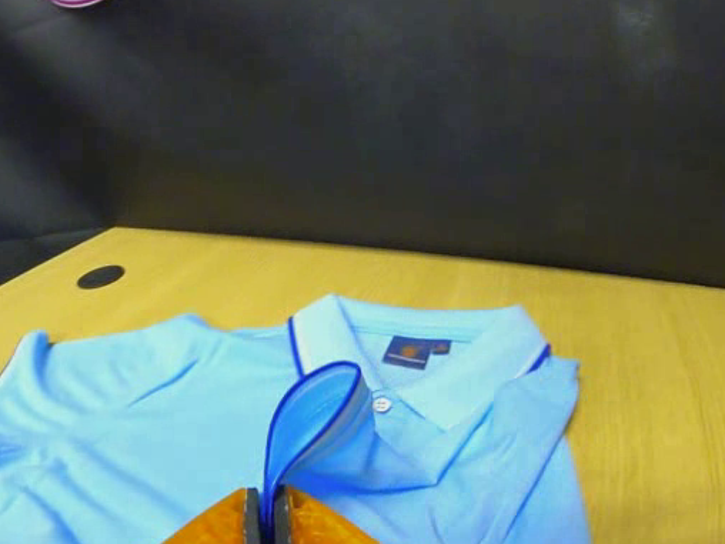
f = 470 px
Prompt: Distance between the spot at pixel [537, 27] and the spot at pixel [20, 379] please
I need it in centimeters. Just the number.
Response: 50.8

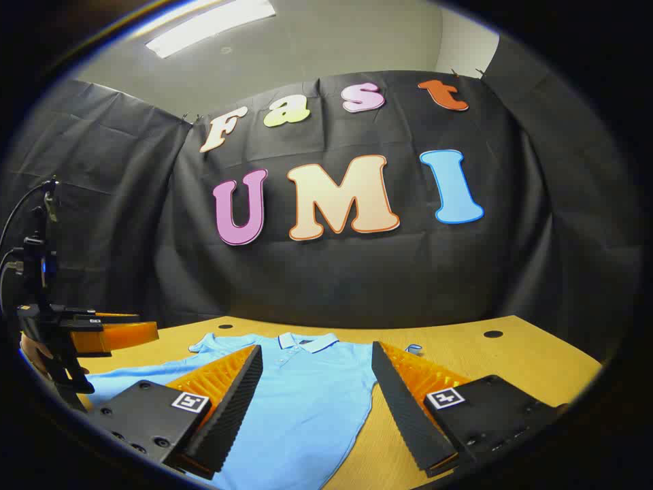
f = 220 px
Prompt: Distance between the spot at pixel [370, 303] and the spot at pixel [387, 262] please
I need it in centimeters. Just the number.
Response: 16.3

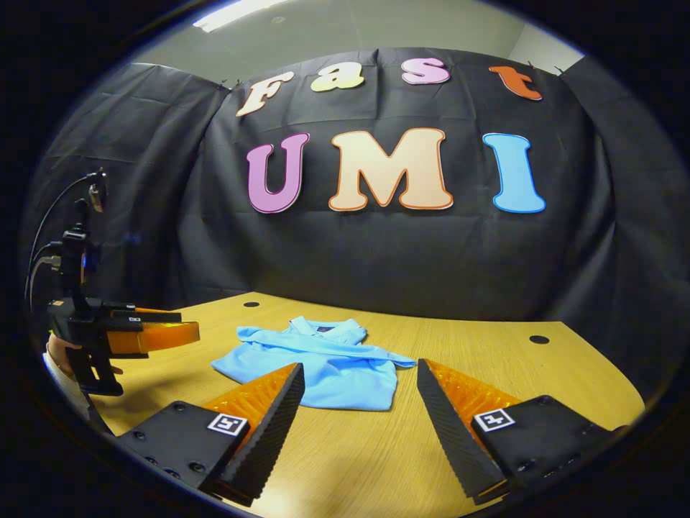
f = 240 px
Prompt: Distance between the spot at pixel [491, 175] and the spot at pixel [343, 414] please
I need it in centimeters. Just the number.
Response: 73.3

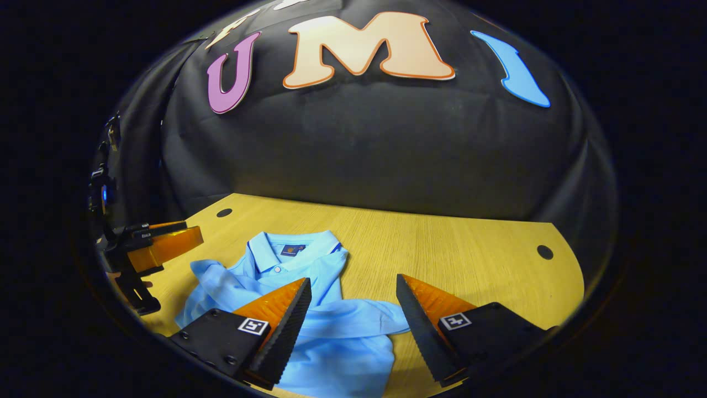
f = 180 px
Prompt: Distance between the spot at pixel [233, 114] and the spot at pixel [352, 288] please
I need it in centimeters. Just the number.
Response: 57.0

